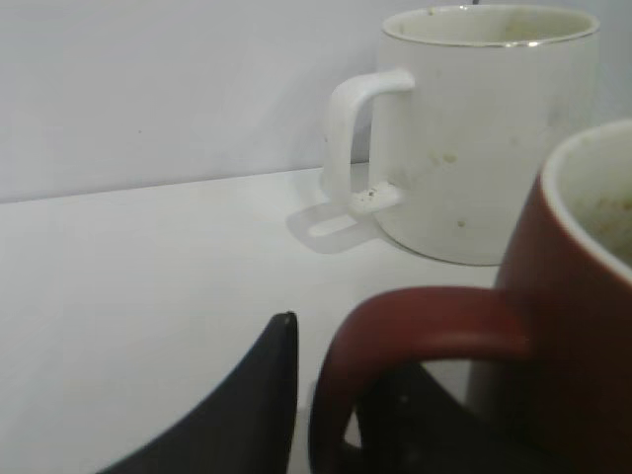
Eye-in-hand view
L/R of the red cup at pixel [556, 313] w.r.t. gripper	Right
